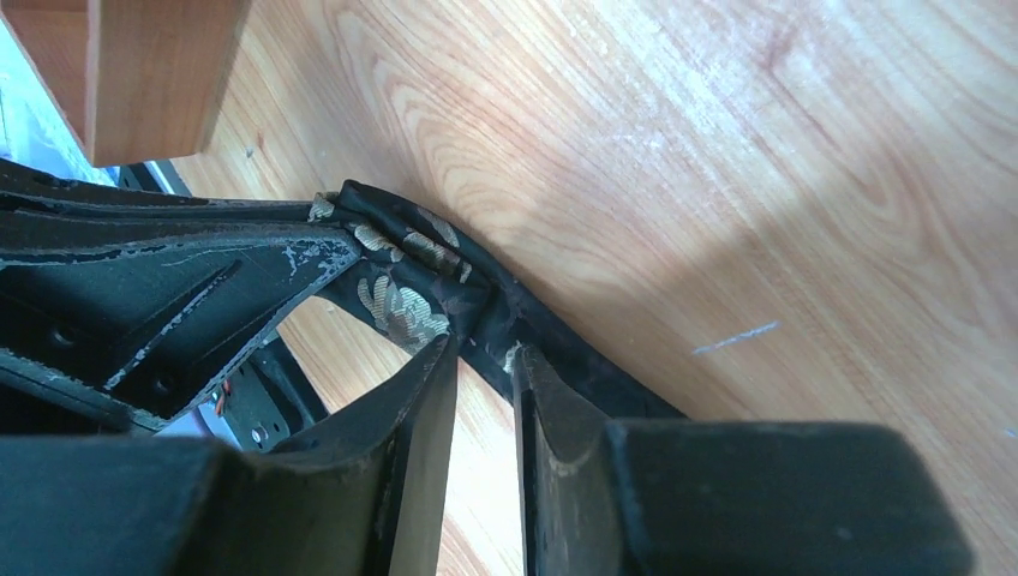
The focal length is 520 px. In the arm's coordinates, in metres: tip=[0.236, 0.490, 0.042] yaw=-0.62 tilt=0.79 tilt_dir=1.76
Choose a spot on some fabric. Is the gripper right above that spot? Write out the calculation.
Fabric: pixel (429, 287)
Going straight down, the gripper lands at: (514, 328)
Error right in the picture: about -0.025 m
Error up in the picture: about 0.012 m
Picture right, in the arm's axes = (cos(yaw), sin(yaw)) = (cos(-0.62), sin(-0.62)) = (0.814, -0.581)
Picture up, in the arm's axes = (-sin(yaw), cos(yaw)) = (0.581, 0.814)
Move = error right * picture right + error up * picture up = -0.025 * (0.814, -0.581) + 0.012 * (0.581, 0.814) = (-0.013, 0.024) m
New position = tip + move = (0.236, 0.490) + (-0.013, 0.024) = (0.223, 0.514) m
Length of the move = sqrt((-0.013)^2 + 0.024^2) = 0.027 m
Lined up (within 0.02 m)? 0.027 >= 0.02, so no
